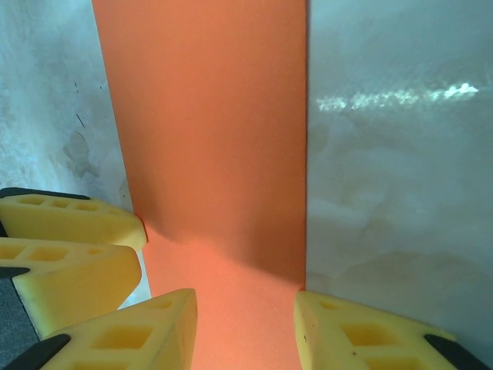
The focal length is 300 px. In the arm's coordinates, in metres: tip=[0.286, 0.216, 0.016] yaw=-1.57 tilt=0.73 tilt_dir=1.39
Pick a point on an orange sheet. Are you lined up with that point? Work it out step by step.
Orange sheet: at (208, 75)
Spot straight below the gripper: (263, 291)
Offset right in the image ≈ -0.020 m
Offset up in the image ≈ 0.067 m
Image right, in the arm's axes = (cos(yaw), sin(yaw)) = (cos(-1.57), sin(-1.57)) = (0.001, -1.000)
Image up, in the arm's axes = (-sin(yaw), cos(yaw)) = (1.000, 0.001)
Move = offset right · image right + offset up · image up = -0.020 · (0.001, -1.000) + 0.067 · (1.000, 0.001) = (0.067, 0.020) m
Goal = tip + move = (0.286, 0.216) + (0.067, 0.020) = (0.353, 0.236) m
Length of the move = √(0.067² + 0.020²) = 0.070 m
Lined up (within 0.02 m)? 0.070 ≥ 0.02, so no
